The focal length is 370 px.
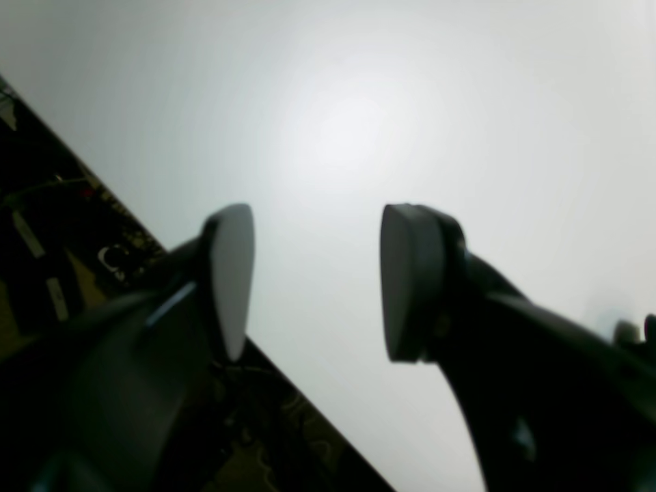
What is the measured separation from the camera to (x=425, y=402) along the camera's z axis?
24.2 centimetres

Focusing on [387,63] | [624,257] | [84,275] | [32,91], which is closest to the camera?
[32,91]

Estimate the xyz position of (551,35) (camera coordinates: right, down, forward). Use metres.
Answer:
(0.184, -0.174, 0.308)

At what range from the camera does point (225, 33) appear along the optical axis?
0.20m

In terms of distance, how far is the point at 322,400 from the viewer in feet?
0.70

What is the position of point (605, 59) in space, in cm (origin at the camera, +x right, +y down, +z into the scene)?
(25.0, -16.8, 33.7)

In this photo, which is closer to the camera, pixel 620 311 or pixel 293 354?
pixel 293 354

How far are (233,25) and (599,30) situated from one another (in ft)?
1.09

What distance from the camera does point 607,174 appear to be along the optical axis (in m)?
0.33

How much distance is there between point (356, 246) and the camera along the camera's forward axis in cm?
22.8

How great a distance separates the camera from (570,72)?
31.7 centimetres

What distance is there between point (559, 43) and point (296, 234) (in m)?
0.28

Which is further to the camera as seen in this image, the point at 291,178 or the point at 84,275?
the point at 84,275

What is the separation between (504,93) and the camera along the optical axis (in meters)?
0.28

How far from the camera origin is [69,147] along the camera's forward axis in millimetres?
170

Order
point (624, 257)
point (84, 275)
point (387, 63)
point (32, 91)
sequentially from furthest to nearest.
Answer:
point (84, 275) → point (624, 257) → point (387, 63) → point (32, 91)

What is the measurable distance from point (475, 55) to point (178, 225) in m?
0.24

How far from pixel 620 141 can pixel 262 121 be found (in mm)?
333

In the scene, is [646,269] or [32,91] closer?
[32,91]

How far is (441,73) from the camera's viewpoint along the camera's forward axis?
0.856 feet

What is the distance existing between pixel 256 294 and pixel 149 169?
0.08 m

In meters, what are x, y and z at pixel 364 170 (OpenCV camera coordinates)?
(0.023, -0.047, 0.233)

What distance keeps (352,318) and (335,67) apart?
15.3cm
